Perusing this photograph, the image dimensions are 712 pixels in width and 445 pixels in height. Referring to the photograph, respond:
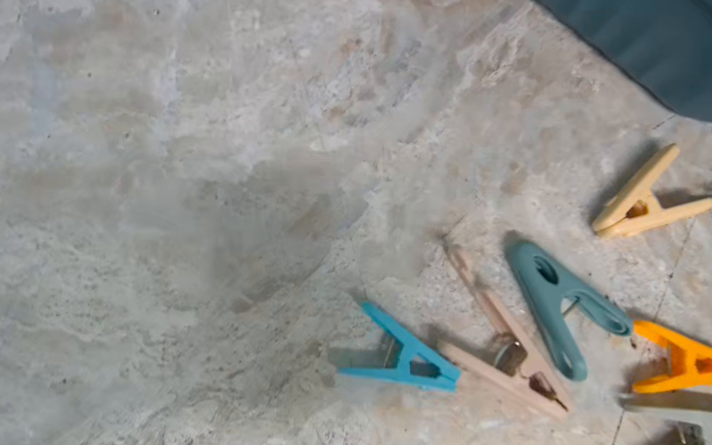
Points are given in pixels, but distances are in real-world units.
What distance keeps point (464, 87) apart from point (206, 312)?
0.499ft

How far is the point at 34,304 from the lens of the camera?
0.178 meters

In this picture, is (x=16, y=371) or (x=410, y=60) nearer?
(x=16, y=371)

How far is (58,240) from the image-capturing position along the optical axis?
0.184 meters

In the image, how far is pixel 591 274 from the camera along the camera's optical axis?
20.8cm

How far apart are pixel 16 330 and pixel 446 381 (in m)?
0.166

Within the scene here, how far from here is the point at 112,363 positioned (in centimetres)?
17.6

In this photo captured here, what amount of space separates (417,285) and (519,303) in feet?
0.152

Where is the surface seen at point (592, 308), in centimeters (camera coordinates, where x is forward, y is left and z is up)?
(19.8, -10.4, -3.6)

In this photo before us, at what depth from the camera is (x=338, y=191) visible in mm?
203

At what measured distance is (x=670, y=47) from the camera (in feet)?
0.665

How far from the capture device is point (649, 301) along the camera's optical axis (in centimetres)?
20.9

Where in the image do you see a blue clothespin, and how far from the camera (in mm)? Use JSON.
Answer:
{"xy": [400, 360], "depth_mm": 179}

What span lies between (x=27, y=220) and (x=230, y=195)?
0.257ft

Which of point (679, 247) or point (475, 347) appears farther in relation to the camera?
point (679, 247)

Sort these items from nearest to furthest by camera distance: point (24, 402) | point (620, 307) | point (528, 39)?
point (24, 402) → point (620, 307) → point (528, 39)

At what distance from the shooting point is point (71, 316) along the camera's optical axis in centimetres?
17.8

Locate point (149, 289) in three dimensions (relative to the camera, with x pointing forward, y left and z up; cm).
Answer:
(18.4, 8.2, -2.5)
